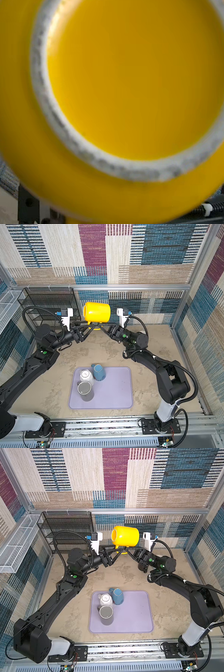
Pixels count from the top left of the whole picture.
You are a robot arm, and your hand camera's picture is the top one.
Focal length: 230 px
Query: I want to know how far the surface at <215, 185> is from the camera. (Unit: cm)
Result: 6.9 centimetres
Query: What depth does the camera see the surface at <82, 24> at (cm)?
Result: 5.0 centimetres
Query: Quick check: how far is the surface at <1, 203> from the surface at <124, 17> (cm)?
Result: 76.9 centimetres
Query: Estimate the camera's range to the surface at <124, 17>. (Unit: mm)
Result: 53 millimetres
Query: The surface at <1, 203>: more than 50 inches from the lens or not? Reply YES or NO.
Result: NO
